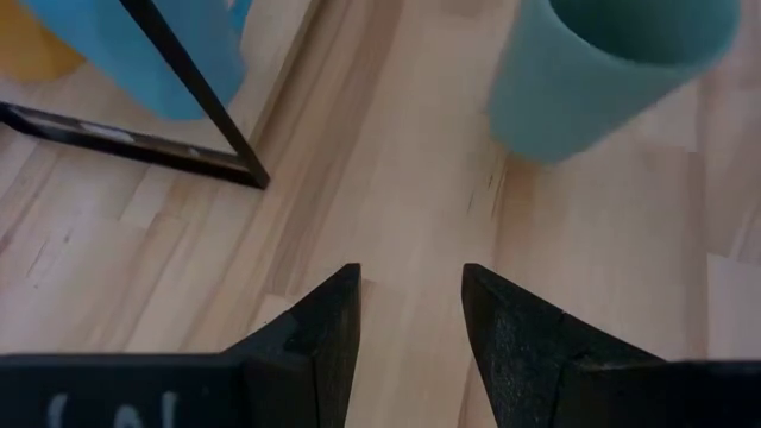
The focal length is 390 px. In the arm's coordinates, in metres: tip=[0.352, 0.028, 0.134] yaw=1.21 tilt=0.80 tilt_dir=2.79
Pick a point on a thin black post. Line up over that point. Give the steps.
Thin black post: pixel (218, 117)
Spot straight below the gripper: (402, 350)
Offset right in the image: about -0.095 m
Offset up in the image: about 0.102 m
Image right, in the arm's axes = (cos(yaw), sin(yaw)) = (cos(1.21), sin(1.21)) = (0.353, 0.936)
Image up, in the arm's axes = (-sin(yaw), cos(yaw)) = (-0.936, 0.353)
Move = offset right * image right + offset up * image up = -0.095 * (0.353, 0.936) + 0.102 * (-0.936, 0.353) = (-0.129, -0.053) m
Goal = tip + move = (0.352, 0.028) + (-0.129, -0.053) = (0.223, -0.025) m
Length of the move = sqrt((-0.129)^2 + (-0.053)^2) = 0.139 m
Lined up already (within 0.02 m)? 0.139 >= 0.02, so no
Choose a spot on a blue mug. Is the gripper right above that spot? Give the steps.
Blue mug: pixel (93, 24)
Spot straight below the gripper: (402, 350)
Offset right in the image: about -0.134 m
Offset up in the image: about 0.116 m
Image right, in the arm's axes = (cos(yaw), sin(yaw)) = (cos(1.21), sin(1.21)) = (0.353, 0.936)
Image up, in the arm's axes = (-sin(yaw), cos(yaw)) = (-0.936, 0.353)
Move = offset right * image right + offset up * image up = -0.134 * (0.353, 0.936) + 0.116 * (-0.936, 0.353) = (-0.156, -0.084) m
Goal = tip + move = (0.352, 0.028) + (-0.156, -0.084) = (0.196, -0.056) m
Length of the move = sqrt((-0.156)^2 + (-0.084)^2) = 0.177 m
Lined up (within 0.02 m)? 0.177 >= 0.02, so no
